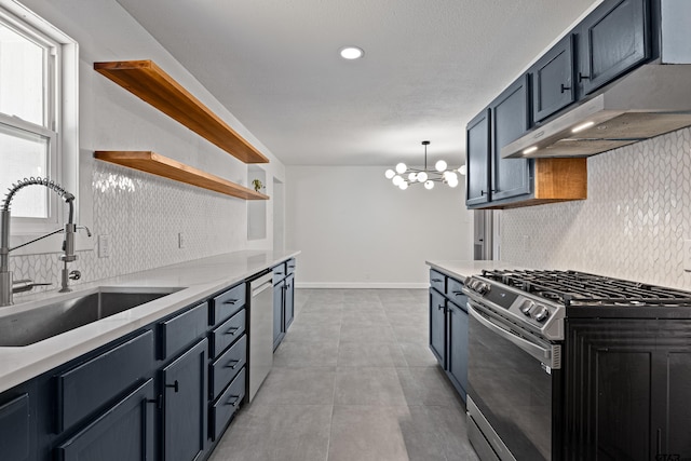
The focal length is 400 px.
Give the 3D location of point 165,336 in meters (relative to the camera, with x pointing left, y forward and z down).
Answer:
(0.64, 1.44, 0.38)

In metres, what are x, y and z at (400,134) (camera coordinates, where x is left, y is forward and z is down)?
(-0.71, 5.25, -1.25)

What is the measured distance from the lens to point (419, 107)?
4.12m

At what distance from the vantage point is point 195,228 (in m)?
3.46

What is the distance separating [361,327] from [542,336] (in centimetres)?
346

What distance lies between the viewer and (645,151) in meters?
1.96

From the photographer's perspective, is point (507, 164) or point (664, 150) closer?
point (664, 150)

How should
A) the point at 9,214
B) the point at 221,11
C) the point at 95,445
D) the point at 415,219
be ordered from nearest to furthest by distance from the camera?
the point at 95,445 < the point at 9,214 < the point at 221,11 < the point at 415,219

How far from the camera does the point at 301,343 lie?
13.3ft

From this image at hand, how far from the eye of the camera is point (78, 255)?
1.87 meters

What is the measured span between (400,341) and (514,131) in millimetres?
2448

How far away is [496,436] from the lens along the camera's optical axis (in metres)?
1.84

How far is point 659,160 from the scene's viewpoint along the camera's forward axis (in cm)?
186

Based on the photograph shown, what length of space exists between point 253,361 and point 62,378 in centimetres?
187

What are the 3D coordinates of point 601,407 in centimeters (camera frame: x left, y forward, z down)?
(-86, 135, 59)

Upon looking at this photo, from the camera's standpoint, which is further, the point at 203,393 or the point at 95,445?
the point at 203,393

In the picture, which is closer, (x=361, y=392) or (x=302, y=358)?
(x=361, y=392)

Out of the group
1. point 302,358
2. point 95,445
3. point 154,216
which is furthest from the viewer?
point 302,358

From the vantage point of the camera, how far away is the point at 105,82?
2.12 m

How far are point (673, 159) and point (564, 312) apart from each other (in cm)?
101

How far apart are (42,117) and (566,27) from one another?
2874mm

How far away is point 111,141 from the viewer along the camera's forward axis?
2.19 meters

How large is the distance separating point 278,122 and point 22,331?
12.0 ft
